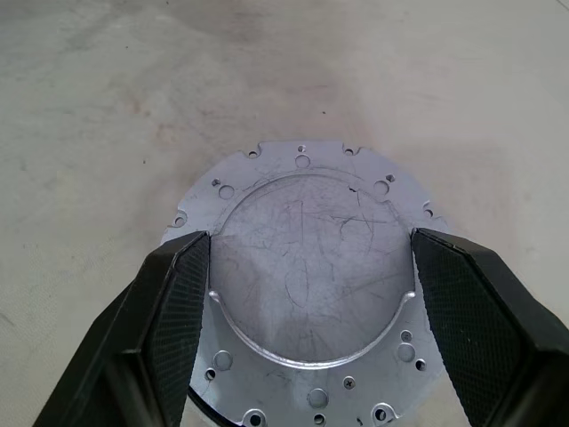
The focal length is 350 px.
(1) Measured from the camera, is the spot at (523,237) farther than the spot at (204,365)? Yes or no?
Solution: Yes
(2) Depth to the lid located at (308,267), please. (in centimeters) No need to be exact. Digits only.
Solution: 9
(3) Which of the spot at (390,146) and the spot at (353,171) is the camera farther from?
Solution: spot at (390,146)
